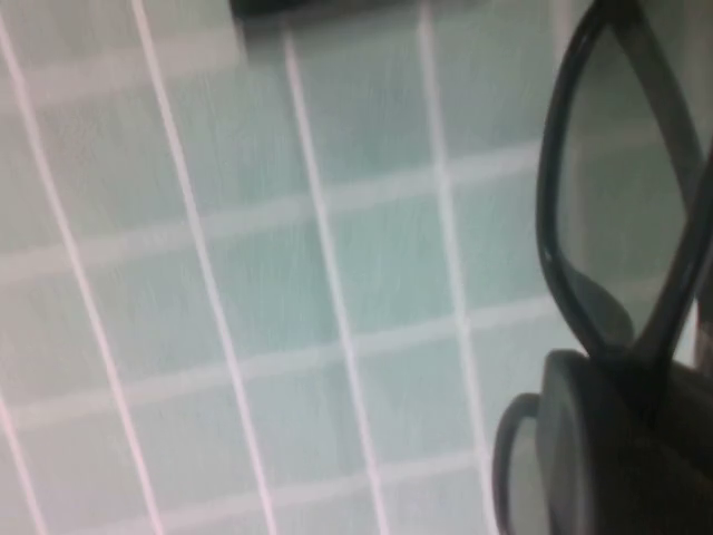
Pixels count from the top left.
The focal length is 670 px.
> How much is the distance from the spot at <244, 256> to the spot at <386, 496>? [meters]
~0.107 meters
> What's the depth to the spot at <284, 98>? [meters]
I'd say 0.225 meters.
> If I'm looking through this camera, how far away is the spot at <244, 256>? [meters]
0.238 meters from the camera.
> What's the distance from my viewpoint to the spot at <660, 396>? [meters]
Roughly 0.097 meters.
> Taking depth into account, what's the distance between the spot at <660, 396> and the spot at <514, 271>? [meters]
Just about 0.145 meters.
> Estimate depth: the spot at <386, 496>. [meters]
0.260 meters from the camera.
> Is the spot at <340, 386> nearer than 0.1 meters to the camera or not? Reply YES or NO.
NO
